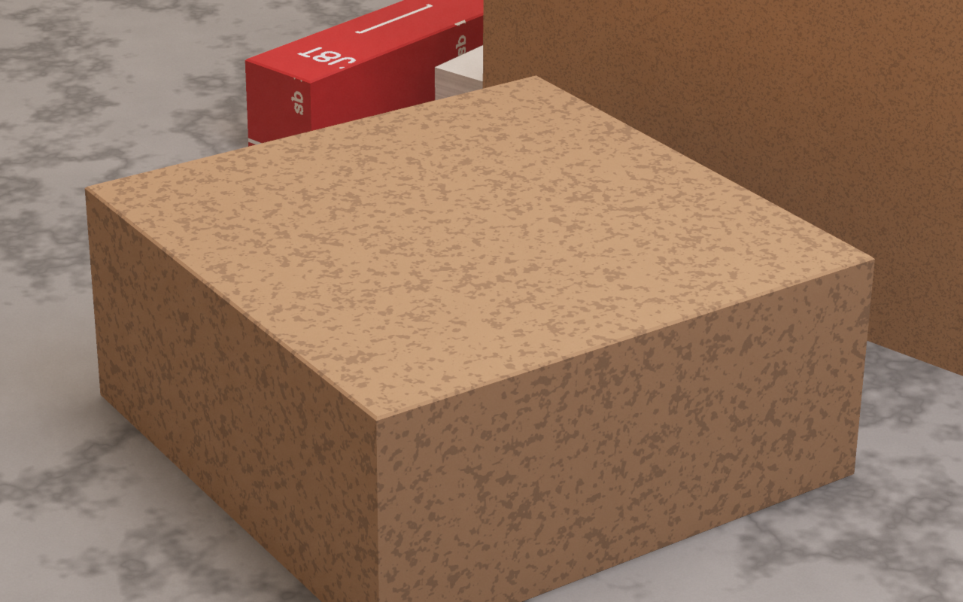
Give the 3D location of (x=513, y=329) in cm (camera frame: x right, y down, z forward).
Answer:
(1.0, 0.9, 71.2)

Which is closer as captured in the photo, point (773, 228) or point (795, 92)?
point (773, 228)

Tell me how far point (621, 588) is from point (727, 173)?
223mm

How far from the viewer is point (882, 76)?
2.748ft

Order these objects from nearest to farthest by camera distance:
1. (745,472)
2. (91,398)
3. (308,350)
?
(308,350) < (745,472) < (91,398)

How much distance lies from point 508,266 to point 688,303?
0.201 feet

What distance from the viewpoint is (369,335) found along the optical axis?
70.7cm

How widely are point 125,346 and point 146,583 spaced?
4.14 inches

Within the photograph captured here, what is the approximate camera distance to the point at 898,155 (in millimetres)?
845

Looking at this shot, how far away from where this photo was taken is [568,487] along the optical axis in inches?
28.29

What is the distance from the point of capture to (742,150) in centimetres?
89.2

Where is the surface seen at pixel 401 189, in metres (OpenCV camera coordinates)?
(-0.028, -0.038, 0.802)

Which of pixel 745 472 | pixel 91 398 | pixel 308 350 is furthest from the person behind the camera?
pixel 91 398

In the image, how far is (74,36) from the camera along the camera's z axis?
45.81 inches

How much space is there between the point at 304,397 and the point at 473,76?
0.34 m

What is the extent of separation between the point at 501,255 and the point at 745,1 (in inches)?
6.79

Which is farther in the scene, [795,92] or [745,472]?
[795,92]

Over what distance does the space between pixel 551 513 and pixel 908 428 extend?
0.17m

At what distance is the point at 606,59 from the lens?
92.2 cm

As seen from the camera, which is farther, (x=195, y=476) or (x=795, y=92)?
(x=795, y=92)

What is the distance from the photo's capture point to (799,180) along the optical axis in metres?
0.88

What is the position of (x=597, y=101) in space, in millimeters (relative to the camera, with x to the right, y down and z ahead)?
(47, -80, 933)

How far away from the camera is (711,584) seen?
73.7 centimetres
